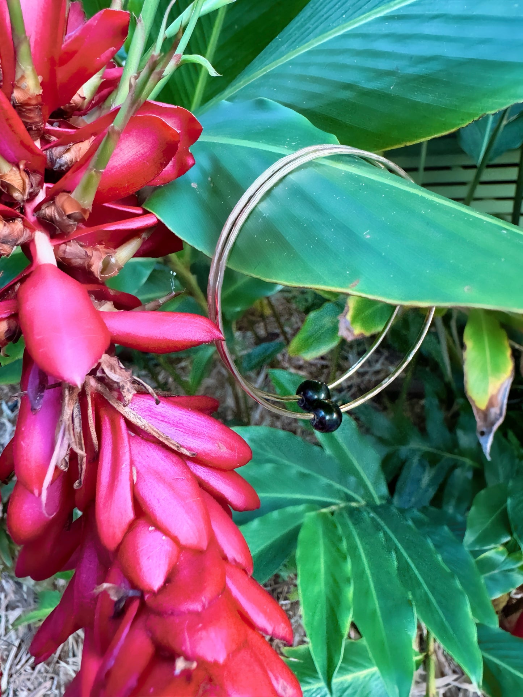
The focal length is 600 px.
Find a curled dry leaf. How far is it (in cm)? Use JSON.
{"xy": [486, 373], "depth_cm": 24.3}
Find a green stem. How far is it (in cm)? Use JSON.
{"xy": [118, 129], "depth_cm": 13.1}
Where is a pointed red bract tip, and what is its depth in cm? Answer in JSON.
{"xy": [114, 480], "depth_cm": 14.4}
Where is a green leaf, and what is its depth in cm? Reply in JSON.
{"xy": [324, 590], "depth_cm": 23.8}
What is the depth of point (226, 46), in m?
0.252
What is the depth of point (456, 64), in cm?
21.2
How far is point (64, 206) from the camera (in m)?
0.142
